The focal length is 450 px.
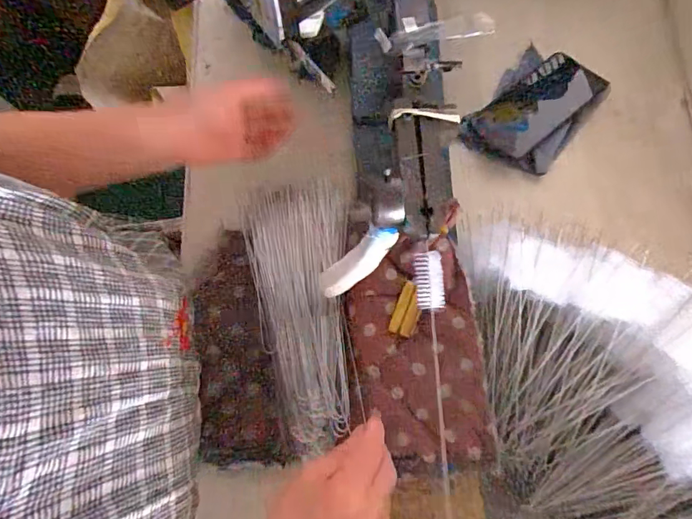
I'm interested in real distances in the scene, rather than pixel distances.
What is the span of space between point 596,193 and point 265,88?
458 mm

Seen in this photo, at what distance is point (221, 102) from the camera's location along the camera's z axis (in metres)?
0.41

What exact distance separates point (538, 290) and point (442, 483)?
0.19m

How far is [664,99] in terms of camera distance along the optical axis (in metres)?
0.57

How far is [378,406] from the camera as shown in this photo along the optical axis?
41.1 cm

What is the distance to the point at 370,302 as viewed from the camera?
43.5 centimetres

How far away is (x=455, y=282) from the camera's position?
0.42 meters

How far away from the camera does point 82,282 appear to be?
271mm

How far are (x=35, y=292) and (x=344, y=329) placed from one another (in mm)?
261

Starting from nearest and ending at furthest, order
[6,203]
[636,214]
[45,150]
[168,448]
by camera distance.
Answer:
1. [6,203]
2. [168,448]
3. [45,150]
4. [636,214]

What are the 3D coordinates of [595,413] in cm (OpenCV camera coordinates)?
(21.7, 13.4, 39.2)

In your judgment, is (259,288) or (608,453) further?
(259,288)

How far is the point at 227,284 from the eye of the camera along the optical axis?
47.1 cm

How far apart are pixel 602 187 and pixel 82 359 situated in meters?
0.62

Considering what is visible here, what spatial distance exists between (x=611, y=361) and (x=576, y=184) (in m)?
0.32

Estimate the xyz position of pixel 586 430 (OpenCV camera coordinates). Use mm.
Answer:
(211, 150, 397)

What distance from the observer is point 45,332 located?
0.800 ft

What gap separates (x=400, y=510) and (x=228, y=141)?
1.219 feet

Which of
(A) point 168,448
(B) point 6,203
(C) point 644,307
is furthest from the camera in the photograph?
(C) point 644,307

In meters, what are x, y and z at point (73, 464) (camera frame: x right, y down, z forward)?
(-0.144, 0.109, 0.240)

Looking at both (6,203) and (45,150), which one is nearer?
(6,203)

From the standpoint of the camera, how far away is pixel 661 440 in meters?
0.36

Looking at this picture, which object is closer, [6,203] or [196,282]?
[6,203]
